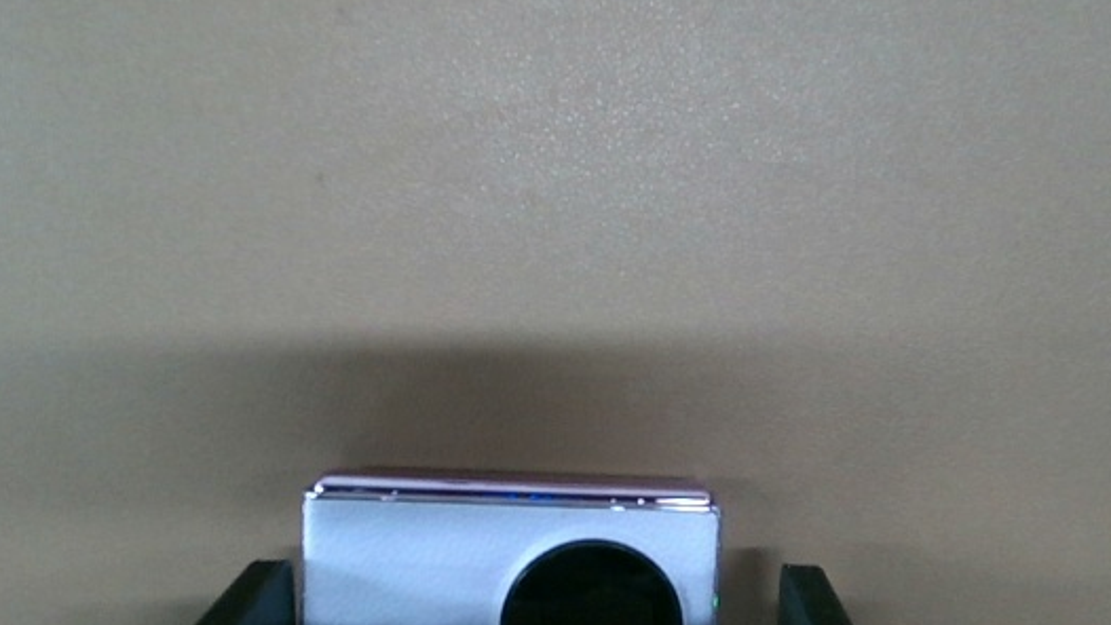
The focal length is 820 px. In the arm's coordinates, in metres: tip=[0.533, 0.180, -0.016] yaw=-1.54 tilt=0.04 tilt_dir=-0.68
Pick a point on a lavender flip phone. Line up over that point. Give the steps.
Lavender flip phone: pixel (512, 623)
Where the gripper would land: (540, 582)
Gap right in the image ≈ -0.005 m
Gap up in the image ≈ 0.001 m
Image right, in the arm's axes = (cos(yaw), sin(yaw)) = (cos(-1.54), sin(-1.54)) = (0.031, -1.000)
Image up, in the arm's axes = (-sin(yaw), cos(yaw)) = (1.000, 0.031)
Move = gap right × image right + gap up × image up = -0.005 × (0.031, -1.000) + 0.001 × (1.000, 0.031) = (0.001, 0.005) m
New position = tip + move = (0.533, 0.180) + (0.001, 0.005) = (0.534, 0.185) m
Distance to move = √(0.001² + 0.005²) = 0.005 m
Lined up to begin with (within 0.02 m)? 0.005 < 0.02, so yes
